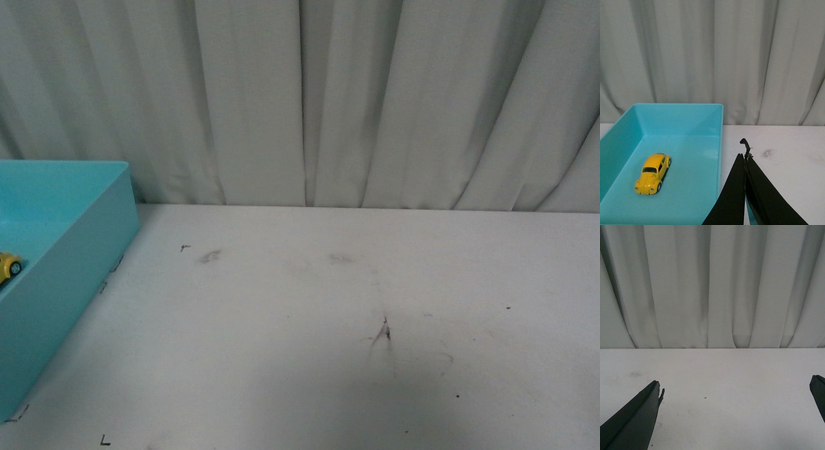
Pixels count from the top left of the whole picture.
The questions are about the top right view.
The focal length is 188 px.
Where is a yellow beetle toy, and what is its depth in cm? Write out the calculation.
Pixel: (652, 174)
Edge pixels: (644, 194), (661, 153)
Apparent span = √((661 − 644)² + (194 − 153)²) = 44 px
Real span ≈ 8.8 cm
Distance = focal length × real span ÷ apparent span = 188 × 8.8 ÷ 44 = 37.6 cm
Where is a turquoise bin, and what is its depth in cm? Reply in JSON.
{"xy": [714, 141], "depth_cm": 51.9}
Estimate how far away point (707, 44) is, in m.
0.448
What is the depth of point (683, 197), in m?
0.370
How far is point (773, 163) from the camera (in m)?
0.460
